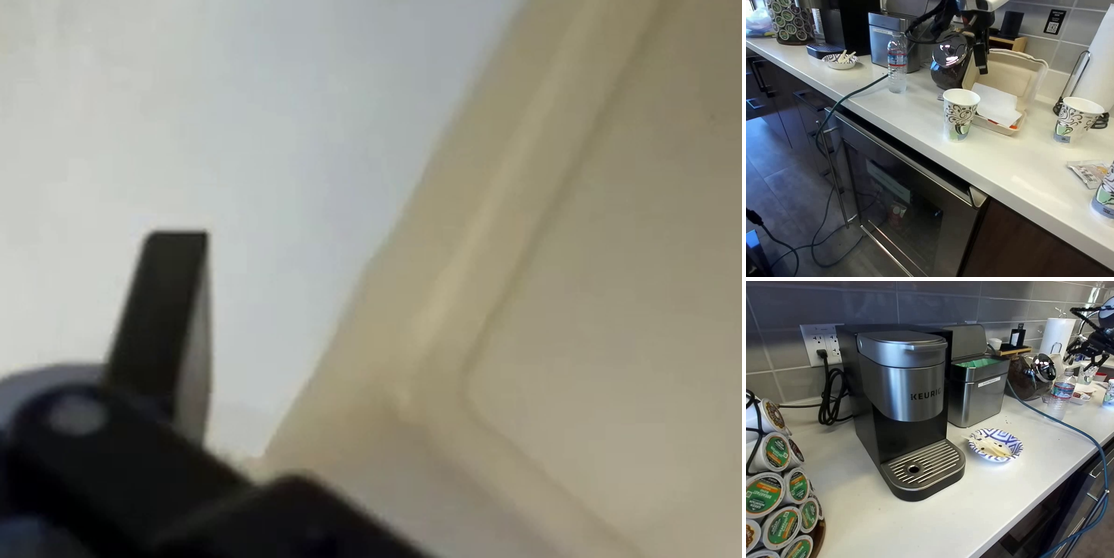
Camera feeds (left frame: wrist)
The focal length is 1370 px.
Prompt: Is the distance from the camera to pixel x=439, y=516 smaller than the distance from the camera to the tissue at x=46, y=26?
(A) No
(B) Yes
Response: A

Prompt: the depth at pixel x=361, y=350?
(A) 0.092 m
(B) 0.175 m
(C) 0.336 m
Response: C

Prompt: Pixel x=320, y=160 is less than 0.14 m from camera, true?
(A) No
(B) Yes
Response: A

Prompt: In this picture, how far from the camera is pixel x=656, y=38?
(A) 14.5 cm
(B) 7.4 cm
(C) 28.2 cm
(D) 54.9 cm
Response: C

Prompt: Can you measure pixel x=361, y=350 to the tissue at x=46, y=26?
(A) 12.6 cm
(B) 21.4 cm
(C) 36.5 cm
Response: A

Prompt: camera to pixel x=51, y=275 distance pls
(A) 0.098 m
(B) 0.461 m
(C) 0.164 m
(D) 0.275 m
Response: D

